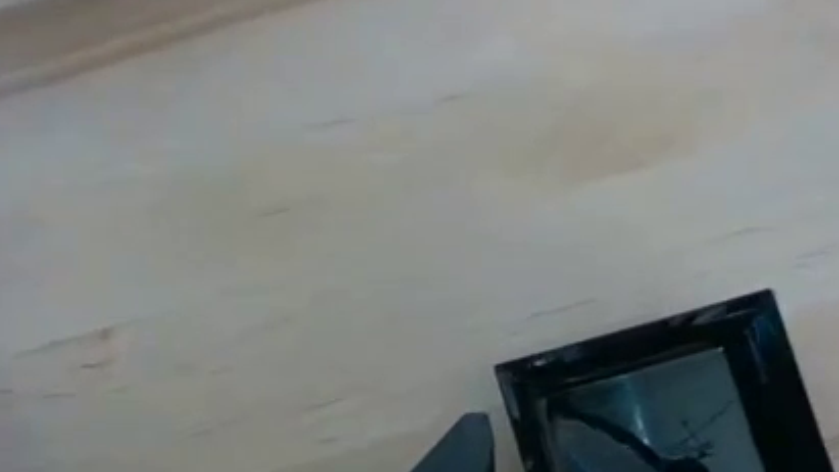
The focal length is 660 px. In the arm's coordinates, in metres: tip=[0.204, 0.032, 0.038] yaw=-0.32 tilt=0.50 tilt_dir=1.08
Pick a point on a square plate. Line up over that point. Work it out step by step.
Square plate: at (680, 438)
Spot straight below the gripper: (505, 442)
Offset right in the image ≈ 0.038 m
Offset up in the image ≈ 0.000 m
Image right, in the arm's axes = (cos(yaw), sin(yaw)) = (cos(-0.32), sin(-0.32)) = (0.949, -0.315)
Image up, in the arm's axes = (-sin(yaw), cos(yaw)) = (0.315, 0.949)
Move = offset right · image right + offset up · image up = 0.038 · (0.949, -0.315) + 0.000 · (0.315, 0.949) = (0.036, -0.012) m
Goal = tip + move = (0.204, 0.032) + (0.036, -0.012) = (0.240, 0.020) m
Length of the move = √(0.036² + (-0.012)²) = 0.038 m
Lined up before moving (within 0.02 m)? 0.038 ≥ 0.02, so no
